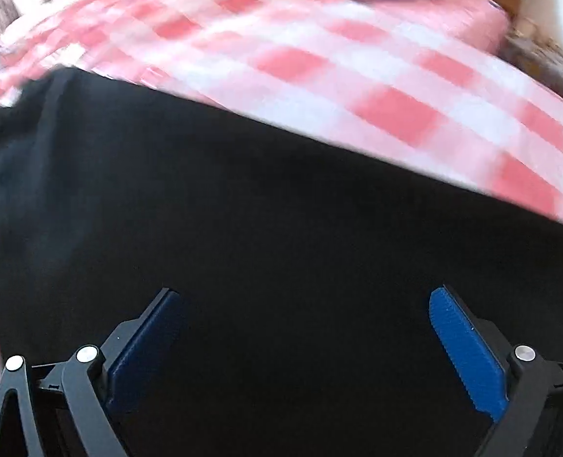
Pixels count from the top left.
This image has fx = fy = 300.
Euclidean the point at x=361, y=293–the pink-and-white checked bedspread near x=354, y=45 (centimeters):
26.6
closest between the point at x=361, y=293 and the pink-and-white checked bedspread near x=354, y=45:
point at x=361, y=293
the point at x=99, y=19 camera range (centimeters):
45.5
